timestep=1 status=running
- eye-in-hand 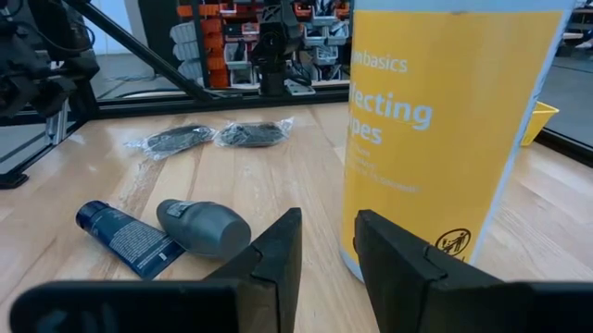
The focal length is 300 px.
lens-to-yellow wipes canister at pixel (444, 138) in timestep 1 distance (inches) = 6
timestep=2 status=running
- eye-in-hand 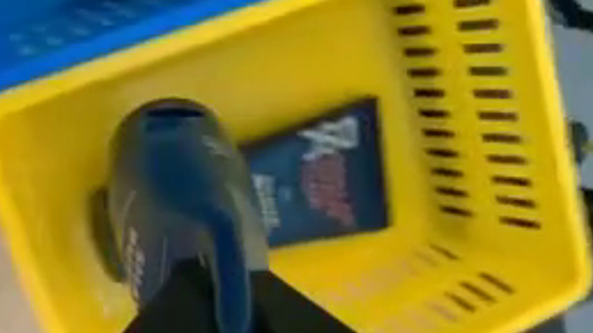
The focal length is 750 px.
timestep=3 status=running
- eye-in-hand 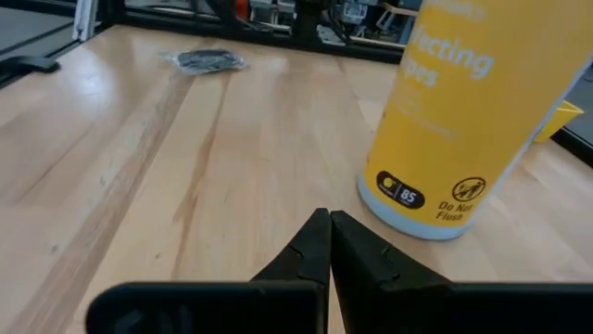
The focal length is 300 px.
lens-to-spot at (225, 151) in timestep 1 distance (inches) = 18
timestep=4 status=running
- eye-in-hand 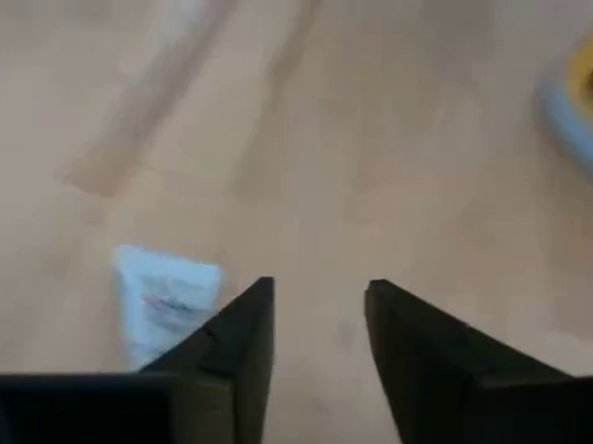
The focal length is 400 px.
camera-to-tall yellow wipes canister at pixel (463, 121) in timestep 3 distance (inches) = 7
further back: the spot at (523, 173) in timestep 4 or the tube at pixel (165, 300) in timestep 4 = spot at (523, 173) in timestep 4
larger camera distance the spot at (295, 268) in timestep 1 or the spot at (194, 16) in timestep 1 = spot at (194, 16) in timestep 1
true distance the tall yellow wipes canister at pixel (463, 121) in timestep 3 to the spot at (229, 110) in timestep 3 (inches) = 11
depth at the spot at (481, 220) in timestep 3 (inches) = 11
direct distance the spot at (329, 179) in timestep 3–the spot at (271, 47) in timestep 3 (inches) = 16
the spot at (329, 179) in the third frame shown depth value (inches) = 12
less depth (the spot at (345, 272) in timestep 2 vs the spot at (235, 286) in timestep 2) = spot at (235, 286) in timestep 2
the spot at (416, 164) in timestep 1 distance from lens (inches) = 7
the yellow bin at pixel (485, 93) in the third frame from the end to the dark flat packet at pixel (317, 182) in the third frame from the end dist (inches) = 2
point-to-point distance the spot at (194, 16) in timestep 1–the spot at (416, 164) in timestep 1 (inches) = 100
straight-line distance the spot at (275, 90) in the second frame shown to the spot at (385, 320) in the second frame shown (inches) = 3
